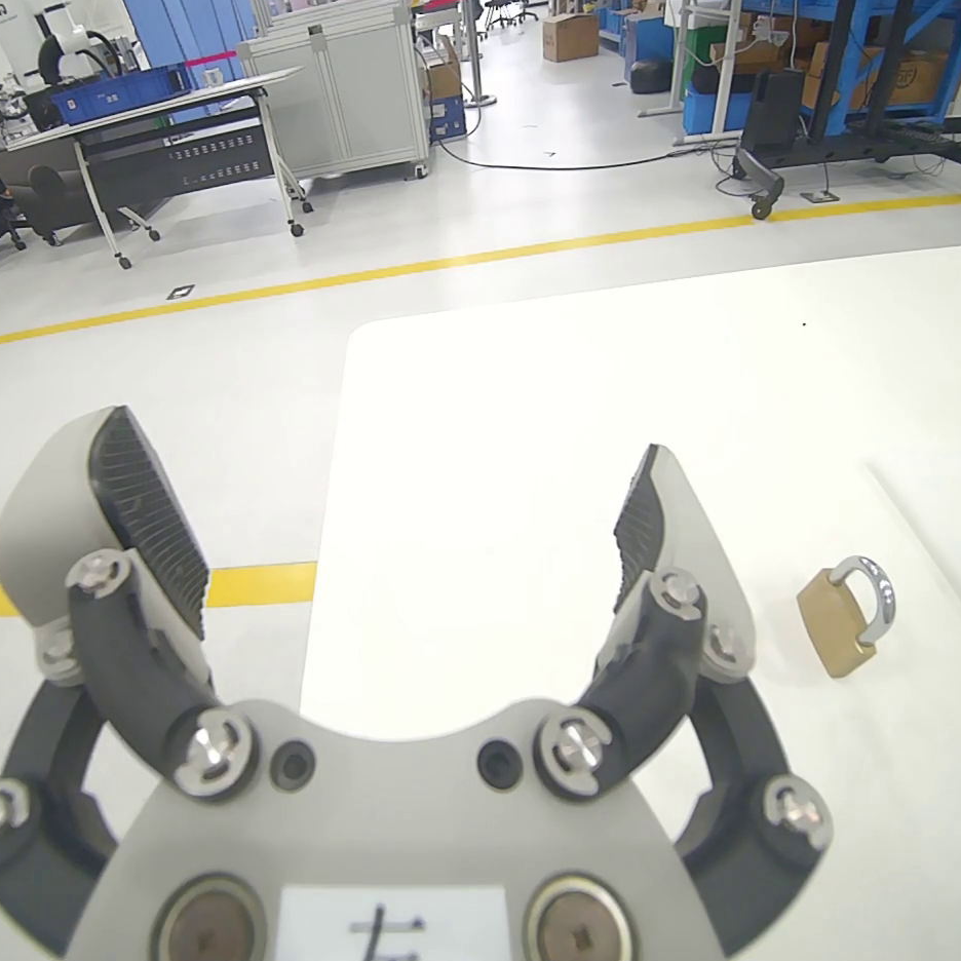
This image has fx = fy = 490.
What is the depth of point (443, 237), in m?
2.308
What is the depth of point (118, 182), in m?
2.633
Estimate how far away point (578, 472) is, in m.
0.349
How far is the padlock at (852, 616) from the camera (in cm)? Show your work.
Real size: about 4.4 cm
Edges: (828, 568), (873, 656)
Apparent size = sqrt((873 - 828)^2 + (656 - 568)^2) = 99 px
Depth = focal length * real size / apparent size = 490 * 4.4 / 99 = 21.8 cm
